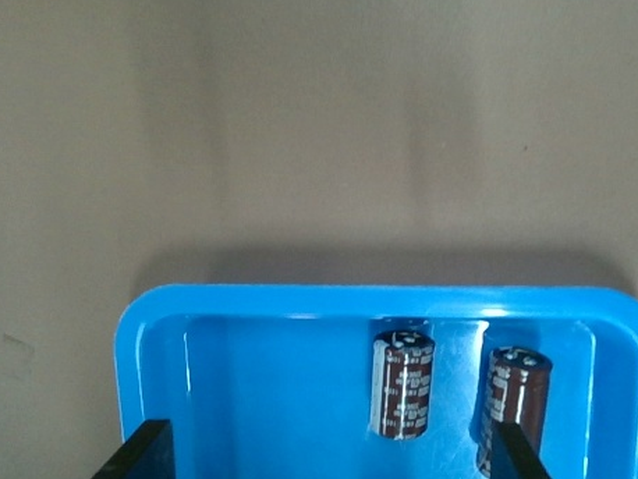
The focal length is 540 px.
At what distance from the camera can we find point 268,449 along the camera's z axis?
0.302 meters

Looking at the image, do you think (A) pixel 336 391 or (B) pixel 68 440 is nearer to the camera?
(A) pixel 336 391

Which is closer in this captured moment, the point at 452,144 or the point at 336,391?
the point at 452,144

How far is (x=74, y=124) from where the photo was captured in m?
0.293

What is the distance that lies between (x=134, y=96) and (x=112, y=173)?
0.137 ft

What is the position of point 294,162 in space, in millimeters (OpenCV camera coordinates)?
(-12, -39, 274)

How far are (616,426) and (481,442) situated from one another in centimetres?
6.5

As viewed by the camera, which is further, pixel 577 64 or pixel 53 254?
pixel 53 254

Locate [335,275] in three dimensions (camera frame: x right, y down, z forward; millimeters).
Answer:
(9, 18, 280)

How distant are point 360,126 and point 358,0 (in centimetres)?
5.8

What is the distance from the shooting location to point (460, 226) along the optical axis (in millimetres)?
264

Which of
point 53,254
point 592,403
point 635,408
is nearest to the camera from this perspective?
point 635,408

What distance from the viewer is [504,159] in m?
0.255

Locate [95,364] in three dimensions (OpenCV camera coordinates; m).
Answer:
(-0.125, 0.070, 0.315)

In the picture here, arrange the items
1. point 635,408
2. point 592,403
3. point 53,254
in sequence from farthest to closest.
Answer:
point 53,254
point 592,403
point 635,408

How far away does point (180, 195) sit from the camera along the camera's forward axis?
0.946 feet

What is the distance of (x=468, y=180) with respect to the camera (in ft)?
0.851

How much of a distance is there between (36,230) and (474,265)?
0.772 ft

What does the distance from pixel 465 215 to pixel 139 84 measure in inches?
6.97

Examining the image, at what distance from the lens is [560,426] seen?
0.883 ft

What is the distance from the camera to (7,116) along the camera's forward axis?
11.76 inches

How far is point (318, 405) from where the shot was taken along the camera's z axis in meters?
0.292

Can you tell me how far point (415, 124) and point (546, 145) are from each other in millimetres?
63
